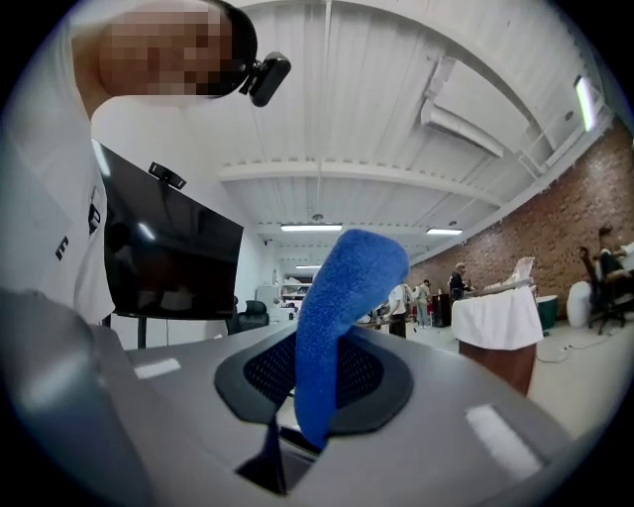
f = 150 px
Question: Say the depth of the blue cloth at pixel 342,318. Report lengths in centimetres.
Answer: About 8.1 cm.

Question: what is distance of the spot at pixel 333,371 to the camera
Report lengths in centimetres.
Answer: About 7.9 cm.

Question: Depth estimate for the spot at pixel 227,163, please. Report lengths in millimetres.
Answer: About 1736 mm.

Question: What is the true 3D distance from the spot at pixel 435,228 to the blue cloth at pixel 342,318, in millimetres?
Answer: About 3712 mm.

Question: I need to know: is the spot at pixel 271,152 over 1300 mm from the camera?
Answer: Yes.

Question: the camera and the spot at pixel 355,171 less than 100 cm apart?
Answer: No.

